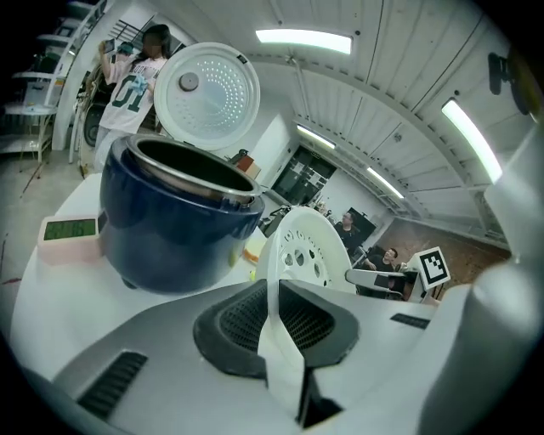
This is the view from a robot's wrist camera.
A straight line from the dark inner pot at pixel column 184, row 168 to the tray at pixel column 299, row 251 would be thirty-one centimetres long.
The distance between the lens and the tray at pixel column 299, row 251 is eighteen centimetres.
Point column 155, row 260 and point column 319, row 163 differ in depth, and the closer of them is point column 155, row 260.
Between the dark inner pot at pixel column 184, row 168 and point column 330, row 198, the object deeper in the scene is point column 330, row 198.
